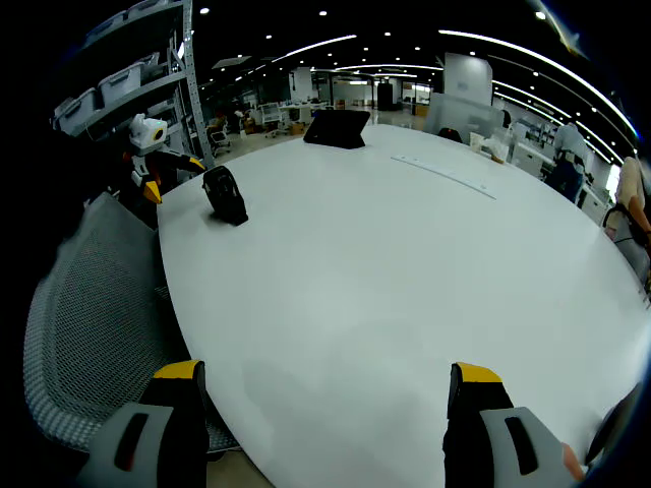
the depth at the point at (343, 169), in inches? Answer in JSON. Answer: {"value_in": 17.4}
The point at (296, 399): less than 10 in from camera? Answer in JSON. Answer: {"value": true}
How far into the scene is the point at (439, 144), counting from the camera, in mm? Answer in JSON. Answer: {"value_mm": 631}
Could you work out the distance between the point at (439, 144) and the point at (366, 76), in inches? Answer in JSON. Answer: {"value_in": 229.6}
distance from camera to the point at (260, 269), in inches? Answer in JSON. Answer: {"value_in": 9.6}
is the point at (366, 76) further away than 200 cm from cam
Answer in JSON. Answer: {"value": true}
